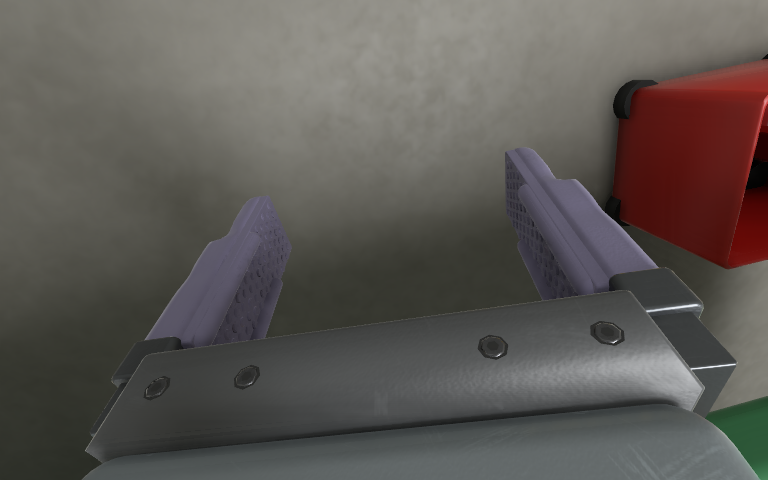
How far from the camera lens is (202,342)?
9.2cm

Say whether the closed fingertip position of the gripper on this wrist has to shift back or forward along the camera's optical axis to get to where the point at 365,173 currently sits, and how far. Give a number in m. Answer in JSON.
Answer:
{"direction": "forward", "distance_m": 0.661}

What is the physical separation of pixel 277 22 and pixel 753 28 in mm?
1042

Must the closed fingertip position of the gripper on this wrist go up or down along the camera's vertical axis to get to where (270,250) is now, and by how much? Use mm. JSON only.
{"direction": "down", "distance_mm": 20}

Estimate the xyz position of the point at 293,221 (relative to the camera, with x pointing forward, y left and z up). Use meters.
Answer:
(0.831, 0.206, 0.042)

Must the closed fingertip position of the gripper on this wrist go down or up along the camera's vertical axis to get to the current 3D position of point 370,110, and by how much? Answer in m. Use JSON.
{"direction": "up", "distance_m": 0.256}

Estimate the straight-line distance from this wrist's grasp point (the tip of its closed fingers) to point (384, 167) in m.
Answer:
0.68

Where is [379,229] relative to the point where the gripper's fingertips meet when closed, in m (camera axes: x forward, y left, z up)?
(0.719, 0.013, 0.010)

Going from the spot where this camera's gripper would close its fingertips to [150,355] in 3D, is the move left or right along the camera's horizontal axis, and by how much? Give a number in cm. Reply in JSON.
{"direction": "left", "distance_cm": 5.0}

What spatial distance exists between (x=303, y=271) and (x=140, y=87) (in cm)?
49.0

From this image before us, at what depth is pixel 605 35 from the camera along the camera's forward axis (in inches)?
30.57

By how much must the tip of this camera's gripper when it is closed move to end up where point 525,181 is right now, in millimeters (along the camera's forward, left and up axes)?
(-34, -44, 4)

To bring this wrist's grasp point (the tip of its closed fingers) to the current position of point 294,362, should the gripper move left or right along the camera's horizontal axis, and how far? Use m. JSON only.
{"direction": "left", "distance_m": 0.018}

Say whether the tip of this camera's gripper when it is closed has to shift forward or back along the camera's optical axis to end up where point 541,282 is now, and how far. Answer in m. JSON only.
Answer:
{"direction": "back", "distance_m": 0.040}

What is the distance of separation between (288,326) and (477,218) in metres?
0.55

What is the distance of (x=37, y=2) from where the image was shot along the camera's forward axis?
0.61 m

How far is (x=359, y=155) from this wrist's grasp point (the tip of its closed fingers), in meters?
0.67

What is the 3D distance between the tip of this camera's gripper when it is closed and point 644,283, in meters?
0.10

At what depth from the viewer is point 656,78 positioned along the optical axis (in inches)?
32.72

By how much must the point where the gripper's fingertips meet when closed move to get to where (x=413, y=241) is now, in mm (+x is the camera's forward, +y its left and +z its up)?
(746, -71, -19)
